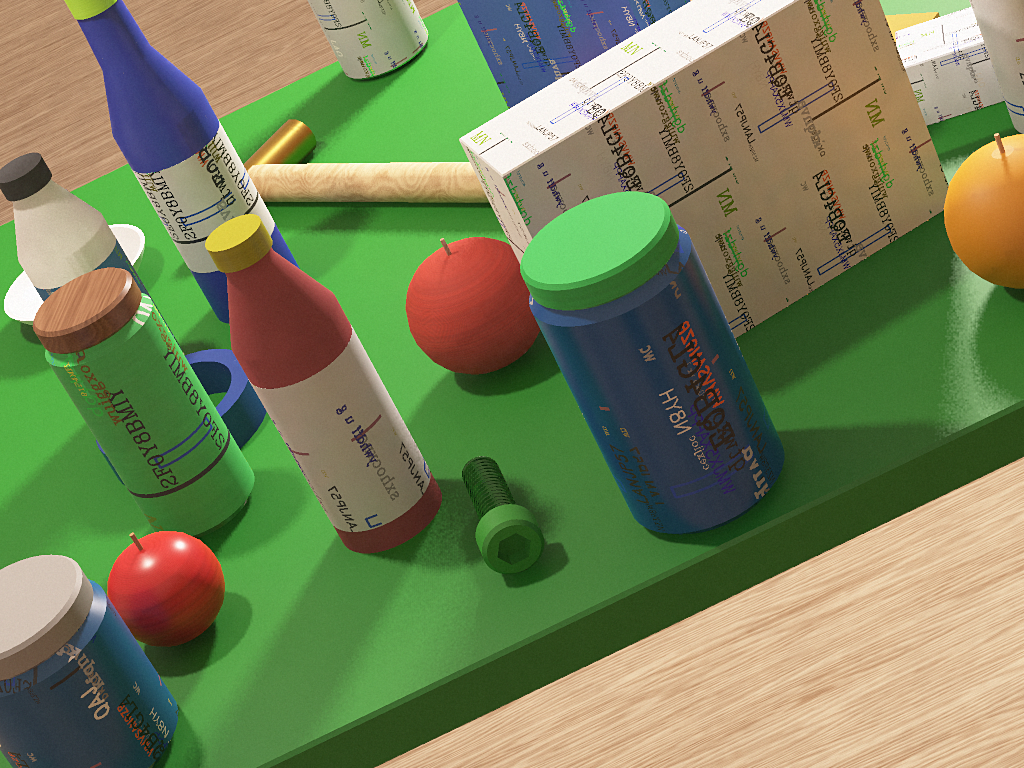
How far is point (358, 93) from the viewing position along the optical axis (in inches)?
68.94

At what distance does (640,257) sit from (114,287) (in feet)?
1.09

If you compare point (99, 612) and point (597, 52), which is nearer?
point (99, 612)

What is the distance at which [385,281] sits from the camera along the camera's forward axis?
4.959 feet

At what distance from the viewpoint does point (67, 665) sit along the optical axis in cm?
116.2

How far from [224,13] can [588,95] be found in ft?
11.22

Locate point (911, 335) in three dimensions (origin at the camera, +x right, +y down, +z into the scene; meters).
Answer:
(0.198, -0.024, 1.241)

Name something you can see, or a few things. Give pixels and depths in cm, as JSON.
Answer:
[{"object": "bottle", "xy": [322, 393], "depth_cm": 122.7}, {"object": "box", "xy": [732, 143], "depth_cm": 125.7}]

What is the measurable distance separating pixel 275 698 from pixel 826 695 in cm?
130.2

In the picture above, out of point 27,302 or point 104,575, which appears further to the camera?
point 27,302

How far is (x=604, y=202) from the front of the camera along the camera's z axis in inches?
45.39

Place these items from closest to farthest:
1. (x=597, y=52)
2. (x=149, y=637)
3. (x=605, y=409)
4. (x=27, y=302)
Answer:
(x=605, y=409), (x=149, y=637), (x=597, y=52), (x=27, y=302)

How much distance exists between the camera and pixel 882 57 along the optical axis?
127.0 centimetres

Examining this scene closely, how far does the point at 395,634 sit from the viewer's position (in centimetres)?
121.6

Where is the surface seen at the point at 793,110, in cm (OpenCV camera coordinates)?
(14.2, -13.8, 126.3)

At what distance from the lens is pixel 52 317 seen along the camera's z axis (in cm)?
130.5

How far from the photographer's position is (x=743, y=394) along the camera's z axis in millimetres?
1158

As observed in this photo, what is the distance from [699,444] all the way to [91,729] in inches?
12.45
